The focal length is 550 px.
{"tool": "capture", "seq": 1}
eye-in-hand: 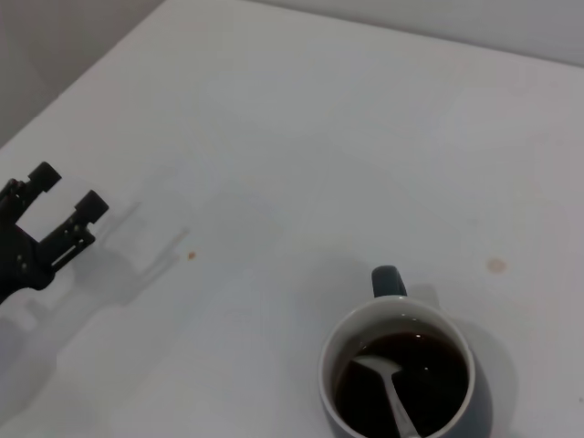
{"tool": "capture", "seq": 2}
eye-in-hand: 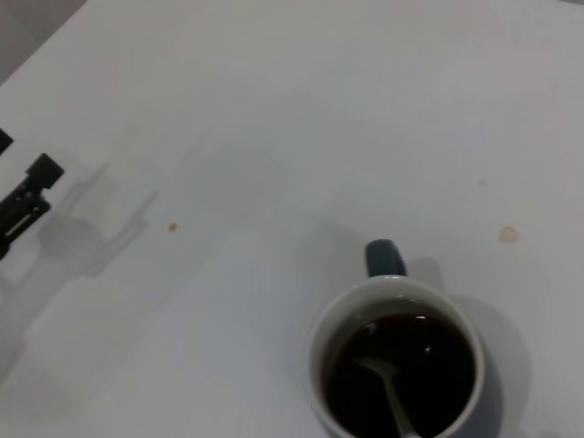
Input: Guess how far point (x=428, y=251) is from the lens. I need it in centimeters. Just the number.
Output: 35
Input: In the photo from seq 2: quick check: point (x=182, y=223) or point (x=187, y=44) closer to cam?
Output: point (x=182, y=223)
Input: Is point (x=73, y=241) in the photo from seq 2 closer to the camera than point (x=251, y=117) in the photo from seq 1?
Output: yes
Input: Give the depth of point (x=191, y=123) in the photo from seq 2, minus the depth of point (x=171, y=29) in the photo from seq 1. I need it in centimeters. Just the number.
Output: -22
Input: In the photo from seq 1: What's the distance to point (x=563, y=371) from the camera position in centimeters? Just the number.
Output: 33
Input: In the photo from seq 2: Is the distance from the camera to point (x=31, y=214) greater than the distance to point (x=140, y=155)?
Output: no
